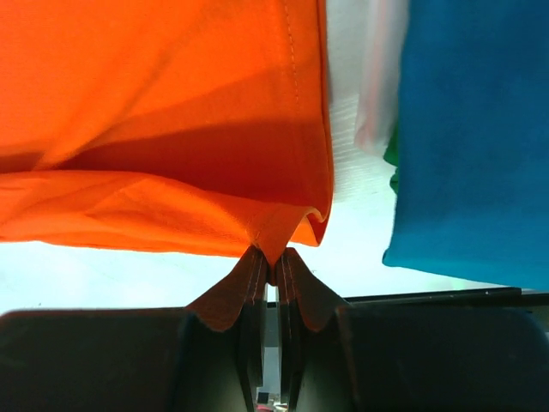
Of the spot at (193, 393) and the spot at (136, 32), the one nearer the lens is the spot at (193, 393).
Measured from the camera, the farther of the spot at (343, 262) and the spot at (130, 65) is the spot at (343, 262).
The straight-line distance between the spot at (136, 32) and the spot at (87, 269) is 30.5 cm.
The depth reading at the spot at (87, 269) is 36.7 cm.
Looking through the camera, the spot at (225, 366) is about 5.0 cm away.
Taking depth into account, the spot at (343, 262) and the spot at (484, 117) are 18.8 cm apart.
